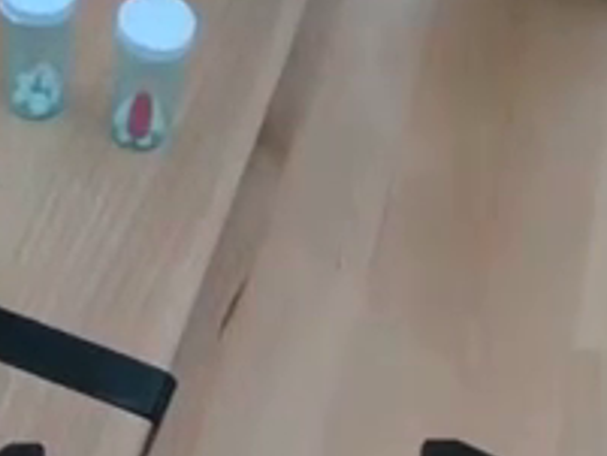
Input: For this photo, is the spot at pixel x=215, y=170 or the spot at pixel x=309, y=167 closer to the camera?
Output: The spot at pixel x=215, y=170.
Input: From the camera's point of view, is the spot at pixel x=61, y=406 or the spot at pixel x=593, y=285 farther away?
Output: The spot at pixel x=593, y=285.
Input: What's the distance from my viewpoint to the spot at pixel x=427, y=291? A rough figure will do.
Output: 17 inches.
